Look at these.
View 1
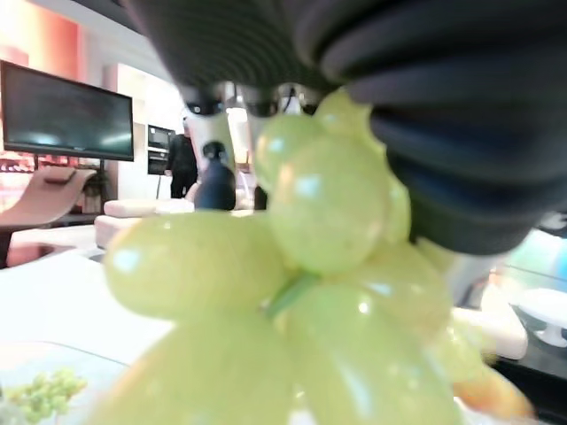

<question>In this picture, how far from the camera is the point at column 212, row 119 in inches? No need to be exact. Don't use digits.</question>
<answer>four inches</answer>
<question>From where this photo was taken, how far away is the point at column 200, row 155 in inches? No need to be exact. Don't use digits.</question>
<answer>five inches</answer>
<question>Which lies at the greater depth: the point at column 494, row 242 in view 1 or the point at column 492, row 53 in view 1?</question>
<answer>the point at column 494, row 242 in view 1</answer>
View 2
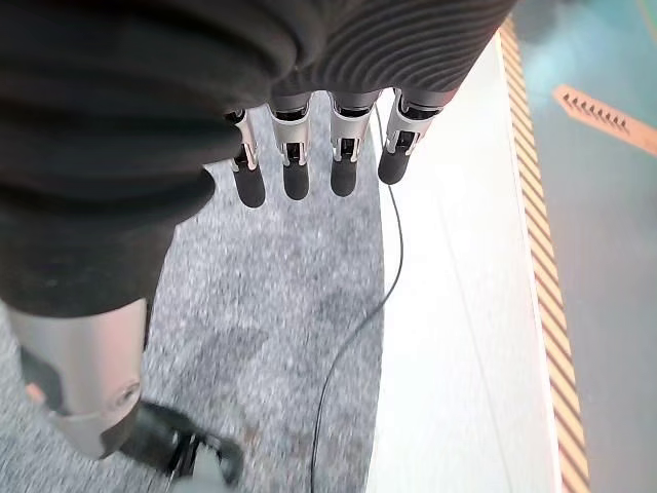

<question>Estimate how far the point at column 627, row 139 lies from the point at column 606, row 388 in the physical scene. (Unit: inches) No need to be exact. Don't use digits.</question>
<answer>thirty-nine inches</answer>
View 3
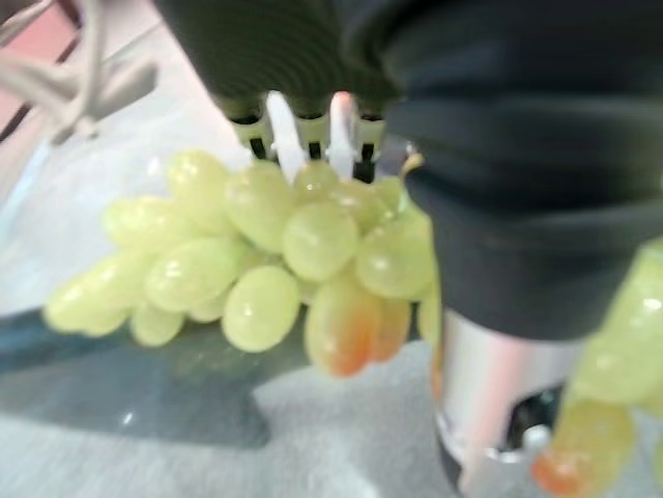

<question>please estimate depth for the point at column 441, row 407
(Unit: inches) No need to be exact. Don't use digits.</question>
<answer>three inches</answer>
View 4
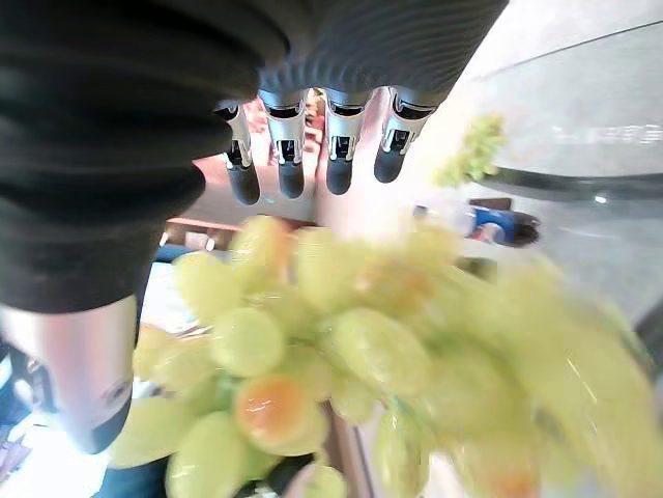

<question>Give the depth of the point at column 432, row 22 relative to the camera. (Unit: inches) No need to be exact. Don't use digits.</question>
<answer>three inches</answer>
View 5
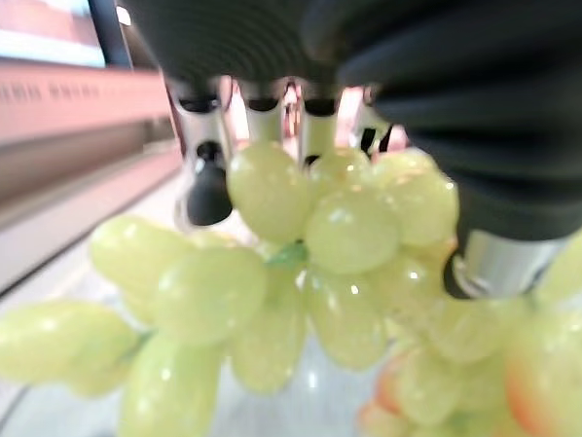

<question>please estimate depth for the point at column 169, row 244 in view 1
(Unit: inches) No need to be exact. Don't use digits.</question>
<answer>two inches</answer>
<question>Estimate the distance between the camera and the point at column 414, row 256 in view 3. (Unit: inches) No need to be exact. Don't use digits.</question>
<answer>four inches</answer>
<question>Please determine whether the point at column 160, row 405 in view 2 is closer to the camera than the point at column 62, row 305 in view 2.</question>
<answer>nope</answer>
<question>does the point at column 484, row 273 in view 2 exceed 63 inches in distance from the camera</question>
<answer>nope</answer>
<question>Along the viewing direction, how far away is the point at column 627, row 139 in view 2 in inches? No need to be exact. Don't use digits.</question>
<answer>forty-eight inches</answer>
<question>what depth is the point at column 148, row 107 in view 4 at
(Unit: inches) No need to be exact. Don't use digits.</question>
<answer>two inches</answer>
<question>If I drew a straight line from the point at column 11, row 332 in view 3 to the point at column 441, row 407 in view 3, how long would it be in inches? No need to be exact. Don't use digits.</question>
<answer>ten inches</answer>
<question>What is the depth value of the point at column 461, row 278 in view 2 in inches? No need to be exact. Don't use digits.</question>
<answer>thirty inches</answer>
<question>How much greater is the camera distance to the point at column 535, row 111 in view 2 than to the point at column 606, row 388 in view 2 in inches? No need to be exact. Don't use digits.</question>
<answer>twelve inches</answer>
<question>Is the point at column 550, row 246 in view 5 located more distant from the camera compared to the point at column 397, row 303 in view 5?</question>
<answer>nope</answer>
